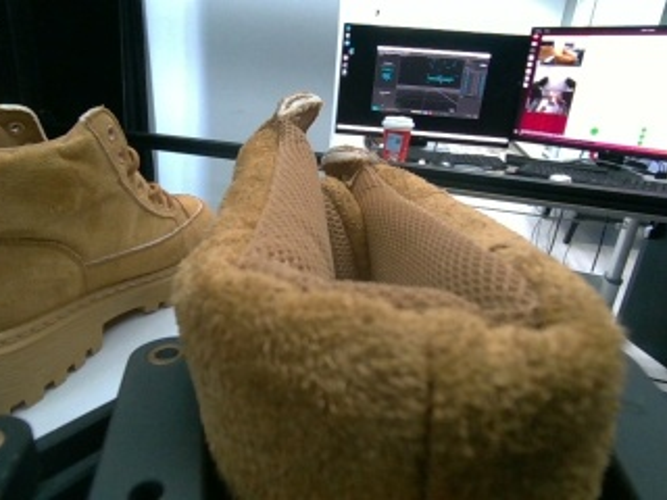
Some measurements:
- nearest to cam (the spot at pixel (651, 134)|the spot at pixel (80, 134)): the spot at pixel (80, 134)
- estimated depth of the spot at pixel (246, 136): 1.7 m
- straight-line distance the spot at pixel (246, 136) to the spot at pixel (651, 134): 1.3 m
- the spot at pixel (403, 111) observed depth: 1.6 m
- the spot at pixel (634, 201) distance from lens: 0.9 m
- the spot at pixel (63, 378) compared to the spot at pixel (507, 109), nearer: the spot at pixel (63, 378)
